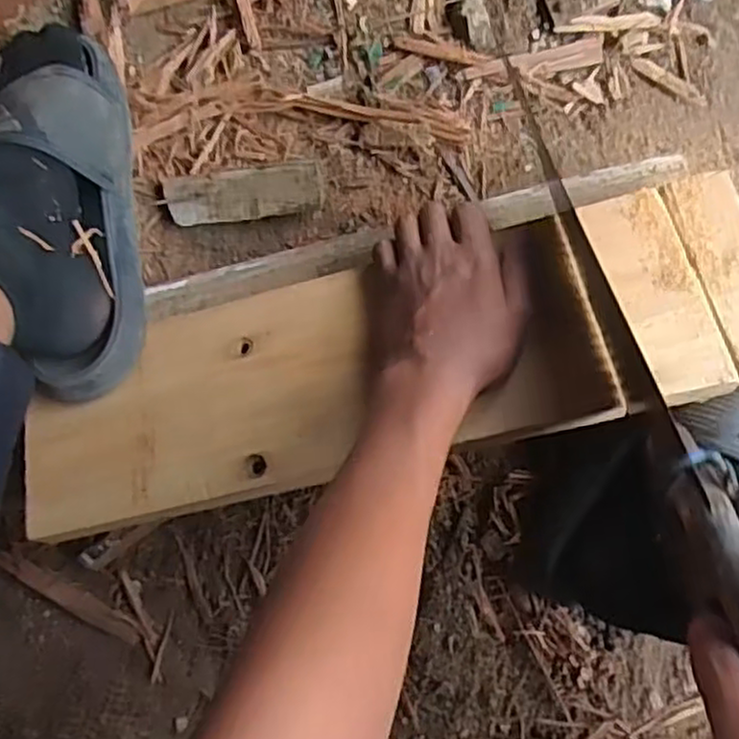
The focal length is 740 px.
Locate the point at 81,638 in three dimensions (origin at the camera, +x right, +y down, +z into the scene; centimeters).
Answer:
(-23.0, 21.5, 59.2)

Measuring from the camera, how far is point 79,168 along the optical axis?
0.48 m

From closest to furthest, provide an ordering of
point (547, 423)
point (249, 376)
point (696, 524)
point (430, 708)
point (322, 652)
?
point (322, 652)
point (696, 524)
point (547, 423)
point (249, 376)
point (430, 708)

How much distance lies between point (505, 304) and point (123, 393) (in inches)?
9.83

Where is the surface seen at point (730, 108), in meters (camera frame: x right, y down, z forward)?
(0.266, -0.192, 0.546)

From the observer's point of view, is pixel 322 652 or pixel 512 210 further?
pixel 512 210

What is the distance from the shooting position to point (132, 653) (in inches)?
22.91

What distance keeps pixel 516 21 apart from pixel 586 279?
0.25 m

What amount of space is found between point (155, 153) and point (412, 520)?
415 millimetres

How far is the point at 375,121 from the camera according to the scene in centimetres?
56.4

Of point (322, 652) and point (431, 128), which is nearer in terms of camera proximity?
point (322, 652)

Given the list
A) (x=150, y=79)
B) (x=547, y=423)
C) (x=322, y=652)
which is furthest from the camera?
(x=150, y=79)

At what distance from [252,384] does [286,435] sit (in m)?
0.04

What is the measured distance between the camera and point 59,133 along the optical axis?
1.570ft

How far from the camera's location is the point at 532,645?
53.6 cm

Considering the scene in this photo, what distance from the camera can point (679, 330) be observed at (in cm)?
41.2

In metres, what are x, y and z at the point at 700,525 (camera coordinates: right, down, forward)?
(0.132, 0.062, 0.296)

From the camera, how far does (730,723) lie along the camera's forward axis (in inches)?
9.77

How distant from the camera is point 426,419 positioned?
0.36 metres

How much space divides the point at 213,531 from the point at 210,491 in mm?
143

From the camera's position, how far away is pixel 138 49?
612mm

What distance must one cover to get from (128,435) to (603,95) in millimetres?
424
